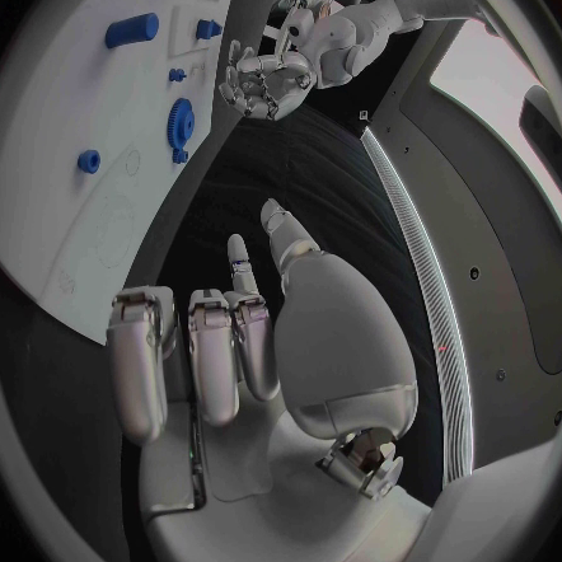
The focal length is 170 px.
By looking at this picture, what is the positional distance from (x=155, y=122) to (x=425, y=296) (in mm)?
1925

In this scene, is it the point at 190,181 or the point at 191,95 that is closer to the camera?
the point at 191,95

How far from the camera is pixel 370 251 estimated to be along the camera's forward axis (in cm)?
117.3

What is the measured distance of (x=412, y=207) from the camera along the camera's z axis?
59.25 inches

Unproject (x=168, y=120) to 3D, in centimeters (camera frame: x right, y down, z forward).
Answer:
(-14.9, -16.7, 15.6)

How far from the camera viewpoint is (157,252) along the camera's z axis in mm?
268

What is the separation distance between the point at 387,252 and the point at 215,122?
4.764 ft

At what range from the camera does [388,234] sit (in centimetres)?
144.0

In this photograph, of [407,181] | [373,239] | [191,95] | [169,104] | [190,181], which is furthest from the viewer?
[407,181]

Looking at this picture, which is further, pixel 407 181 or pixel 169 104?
pixel 407 181

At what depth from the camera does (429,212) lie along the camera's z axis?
1307mm

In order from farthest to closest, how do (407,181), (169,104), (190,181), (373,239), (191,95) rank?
(407,181) > (373,239) > (190,181) > (191,95) > (169,104)

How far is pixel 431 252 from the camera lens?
4.184ft

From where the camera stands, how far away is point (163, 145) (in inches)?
6.65

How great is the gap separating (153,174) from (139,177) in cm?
3.1

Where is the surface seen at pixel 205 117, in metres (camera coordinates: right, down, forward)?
(-0.158, -0.269, 0.269)

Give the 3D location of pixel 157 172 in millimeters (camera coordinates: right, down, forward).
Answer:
(-170, -117, 178)

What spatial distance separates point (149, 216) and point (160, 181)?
4.5cm

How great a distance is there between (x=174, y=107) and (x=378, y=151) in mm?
2818

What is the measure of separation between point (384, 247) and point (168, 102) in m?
1.57

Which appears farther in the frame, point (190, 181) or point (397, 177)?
point (397, 177)

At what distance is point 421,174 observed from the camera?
1370 mm

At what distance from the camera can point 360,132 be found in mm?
2327
